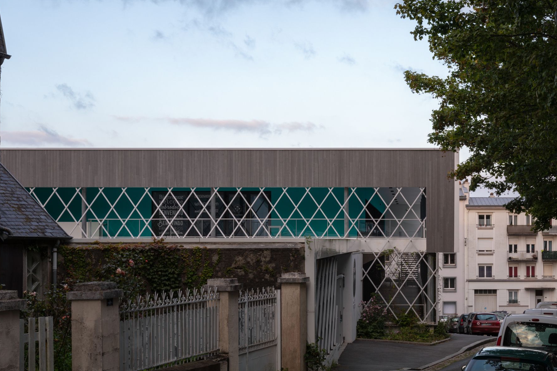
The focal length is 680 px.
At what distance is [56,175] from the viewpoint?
31.1 metres

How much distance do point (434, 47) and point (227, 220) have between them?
17012mm

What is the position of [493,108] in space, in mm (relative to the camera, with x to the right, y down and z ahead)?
(4801, -1711, 15062)

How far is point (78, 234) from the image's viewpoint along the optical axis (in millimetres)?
30687

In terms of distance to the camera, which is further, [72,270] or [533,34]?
[72,270]

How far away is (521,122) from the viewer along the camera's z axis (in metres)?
14.6

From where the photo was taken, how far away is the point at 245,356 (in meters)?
12.2

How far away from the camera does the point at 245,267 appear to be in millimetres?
16580

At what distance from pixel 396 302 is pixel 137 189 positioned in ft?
42.2

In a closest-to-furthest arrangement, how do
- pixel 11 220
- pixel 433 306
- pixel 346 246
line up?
pixel 11 220 → pixel 346 246 → pixel 433 306

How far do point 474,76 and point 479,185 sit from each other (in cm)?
451

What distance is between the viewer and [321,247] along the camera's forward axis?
15461mm

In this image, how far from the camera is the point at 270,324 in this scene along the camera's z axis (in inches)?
526

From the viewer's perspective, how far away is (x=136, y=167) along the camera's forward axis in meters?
31.0

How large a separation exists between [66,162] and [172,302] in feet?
73.8

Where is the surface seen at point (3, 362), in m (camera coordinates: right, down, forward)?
(-2.84, 1.83, 7.07)

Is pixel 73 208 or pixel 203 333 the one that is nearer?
pixel 203 333

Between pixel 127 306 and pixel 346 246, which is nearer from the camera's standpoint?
pixel 127 306

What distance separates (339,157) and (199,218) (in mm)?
6781

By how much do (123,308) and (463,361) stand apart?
1356cm

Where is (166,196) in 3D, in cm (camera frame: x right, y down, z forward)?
(-515, 50, 3130)

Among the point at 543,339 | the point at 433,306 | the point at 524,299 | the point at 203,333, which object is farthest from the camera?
the point at 524,299

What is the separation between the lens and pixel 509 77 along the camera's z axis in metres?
14.3
